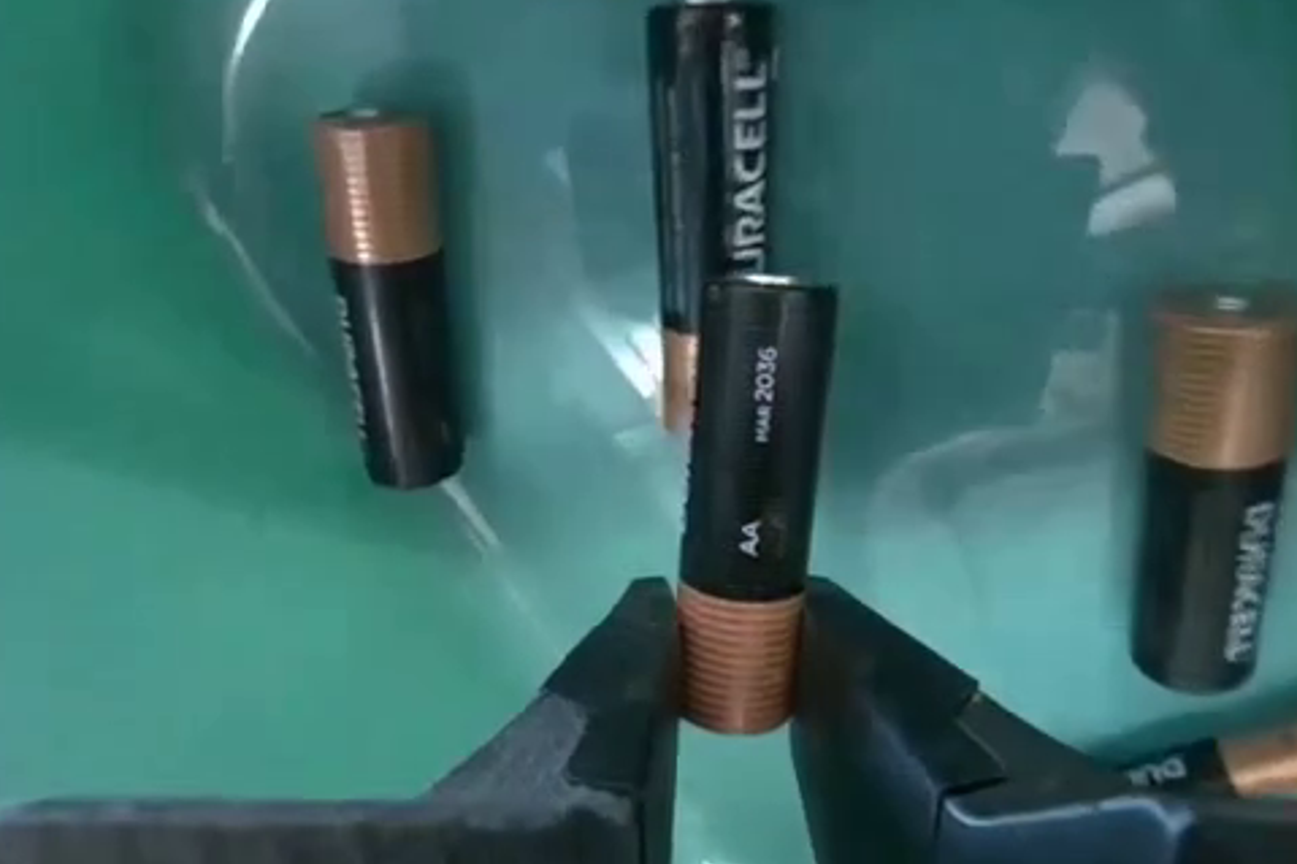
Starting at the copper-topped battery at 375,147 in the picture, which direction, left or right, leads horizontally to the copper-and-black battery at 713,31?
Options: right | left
right

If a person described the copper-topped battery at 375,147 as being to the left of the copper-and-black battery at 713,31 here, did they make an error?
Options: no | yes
no

